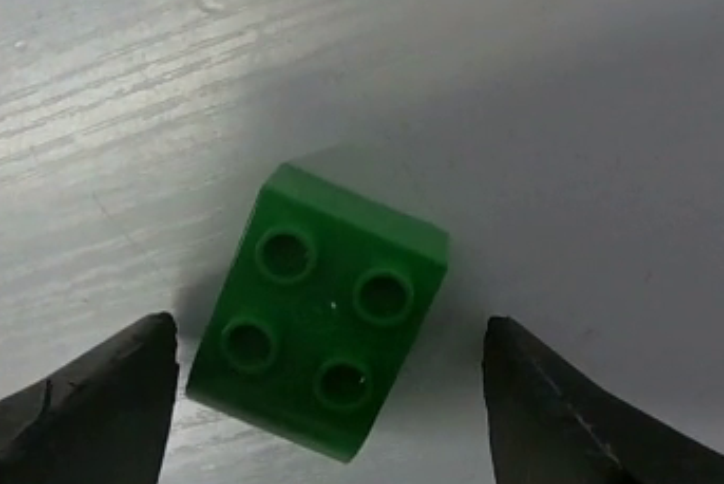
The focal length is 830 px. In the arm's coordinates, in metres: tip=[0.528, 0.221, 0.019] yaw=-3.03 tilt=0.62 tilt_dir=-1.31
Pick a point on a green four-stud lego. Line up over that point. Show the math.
Green four-stud lego: at (321, 311)
Where the gripper would land: (327, 339)
Error right in the picture ≈ 0.002 m
Error up in the picture ≈ 0.012 m
Picture right, in the arm's axes = (cos(yaw), sin(yaw)) = (cos(-3.03), sin(-3.03)) = (-0.994, -0.111)
Picture up, in the arm's axes = (-sin(yaw), cos(yaw)) = (0.111, -0.994)
Move = error right × picture right + error up × picture up = 0.002 × (-0.994, -0.111) + 0.012 × (0.111, -0.994) = (-0.001, -0.012) m
New position = tip + move = (0.528, 0.221) + (-0.001, -0.012) = (0.527, 0.209) m
Length of the move = √((-0.001)² + (-0.012)²) = 0.012 m
Lined up before the move (within 0.02 m)? 0.012 < 0.02, so yes
